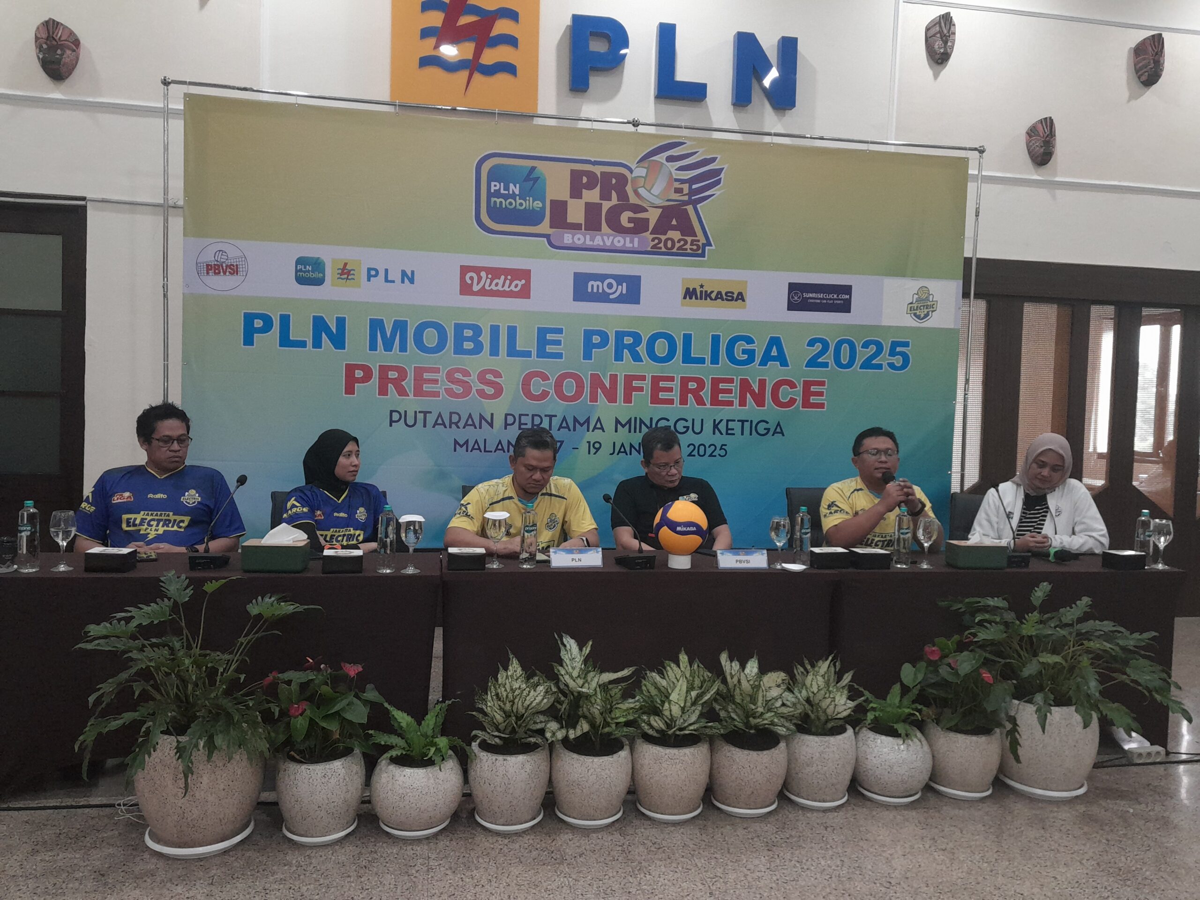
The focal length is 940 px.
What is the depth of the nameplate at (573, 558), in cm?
352.8
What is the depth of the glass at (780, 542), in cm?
366.2
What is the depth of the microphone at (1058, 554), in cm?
409.2
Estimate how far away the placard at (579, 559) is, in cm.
352.8
